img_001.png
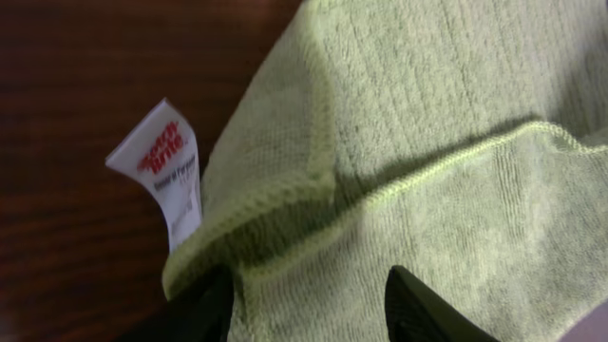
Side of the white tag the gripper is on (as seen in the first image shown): right
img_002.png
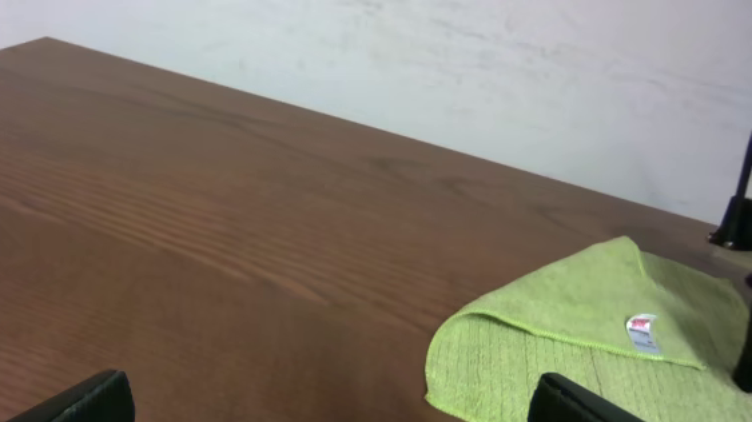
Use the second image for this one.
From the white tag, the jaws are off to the left as seen in the photo.
